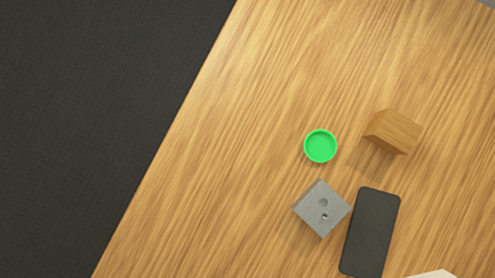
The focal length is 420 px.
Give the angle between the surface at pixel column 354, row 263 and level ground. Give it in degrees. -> approximately 0°
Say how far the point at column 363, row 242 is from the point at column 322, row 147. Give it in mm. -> approximately 181 millimeters
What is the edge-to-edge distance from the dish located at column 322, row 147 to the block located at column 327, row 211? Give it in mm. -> approximately 28 millimeters
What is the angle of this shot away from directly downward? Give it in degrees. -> approximately 3°
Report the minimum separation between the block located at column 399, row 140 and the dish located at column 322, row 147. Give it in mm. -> approximately 49 millimeters
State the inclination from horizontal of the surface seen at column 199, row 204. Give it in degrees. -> approximately 0°
